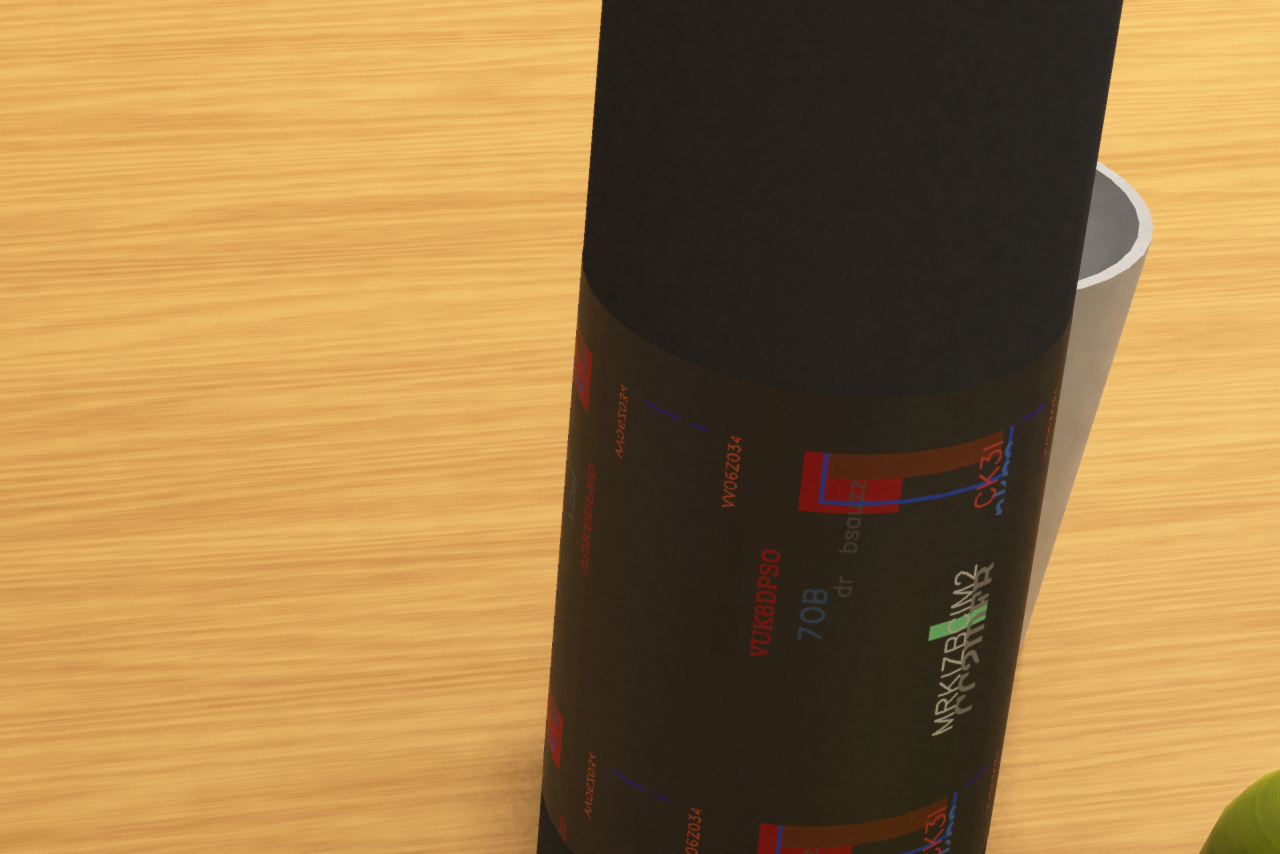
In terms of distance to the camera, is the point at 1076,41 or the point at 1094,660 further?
the point at 1094,660

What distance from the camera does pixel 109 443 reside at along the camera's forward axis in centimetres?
82.2

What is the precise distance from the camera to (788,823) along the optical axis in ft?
1.968

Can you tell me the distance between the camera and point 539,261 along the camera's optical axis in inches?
36.40

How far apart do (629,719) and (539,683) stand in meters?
0.146

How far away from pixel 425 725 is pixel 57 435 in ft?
0.491

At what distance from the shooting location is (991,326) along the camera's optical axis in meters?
0.557

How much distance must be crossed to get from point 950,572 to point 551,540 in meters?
0.231

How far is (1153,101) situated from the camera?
1.052 meters

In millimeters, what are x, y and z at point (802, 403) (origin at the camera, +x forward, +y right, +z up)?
(556, 27, 4)

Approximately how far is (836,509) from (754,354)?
0.032 metres

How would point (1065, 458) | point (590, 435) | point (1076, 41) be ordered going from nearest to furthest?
point (1076, 41)
point (590, 435)
point (1065, 458)

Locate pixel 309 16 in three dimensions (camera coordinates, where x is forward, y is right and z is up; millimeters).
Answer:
(1058, -105, 131)

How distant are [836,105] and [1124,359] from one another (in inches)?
15.24

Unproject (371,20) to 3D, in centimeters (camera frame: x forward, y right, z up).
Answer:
(105.9, -8.6, 13.0)

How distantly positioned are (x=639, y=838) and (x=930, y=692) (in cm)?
6.2

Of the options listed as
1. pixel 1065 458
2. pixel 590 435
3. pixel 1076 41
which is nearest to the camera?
pixel 1076 41

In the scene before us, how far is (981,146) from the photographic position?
0.536 meters

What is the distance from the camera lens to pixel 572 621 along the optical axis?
61.2cm

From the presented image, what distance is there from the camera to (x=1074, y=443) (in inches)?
28.87

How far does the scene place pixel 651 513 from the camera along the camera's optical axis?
1.902 feet

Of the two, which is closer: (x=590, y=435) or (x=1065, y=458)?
(x=590, y=435)

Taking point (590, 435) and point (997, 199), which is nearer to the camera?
point (997, 199)
